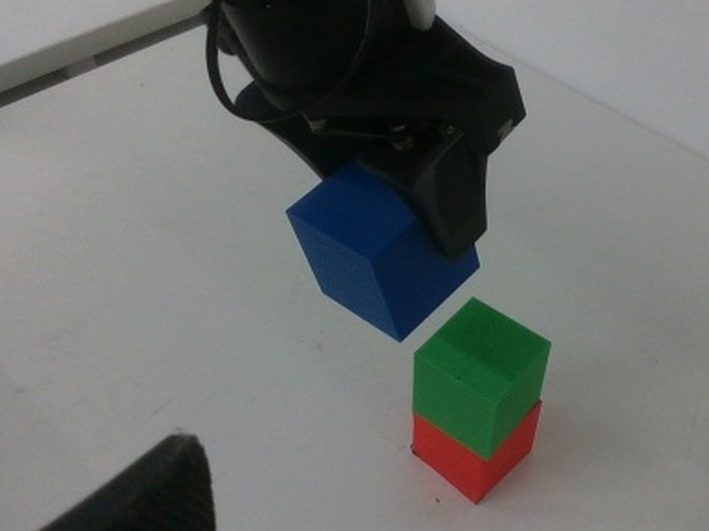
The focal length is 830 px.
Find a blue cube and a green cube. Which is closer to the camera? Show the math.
Blue cube: at (381, 270), depth ≈ 29.8 cm
Green cube: at (480, 363), depth ≈ 41.2 cm
Comparison: 29.8 < 41.2
Closer: blue cube
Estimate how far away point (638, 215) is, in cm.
64.3
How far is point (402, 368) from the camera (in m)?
0.53
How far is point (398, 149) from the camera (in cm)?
28.8
